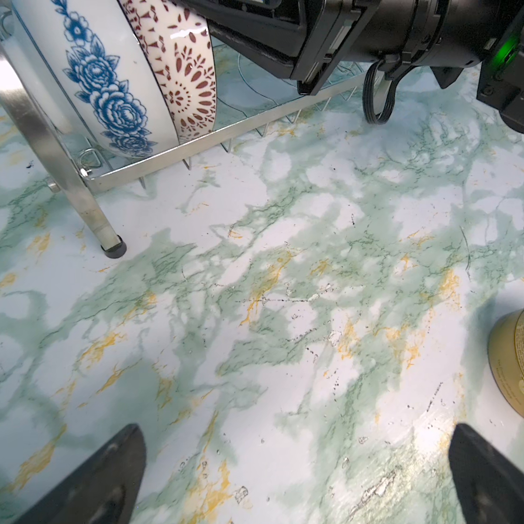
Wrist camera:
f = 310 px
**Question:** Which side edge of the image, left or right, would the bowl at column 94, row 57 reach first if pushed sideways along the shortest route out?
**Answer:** left

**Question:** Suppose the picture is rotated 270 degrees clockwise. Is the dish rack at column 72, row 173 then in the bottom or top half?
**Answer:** bottom

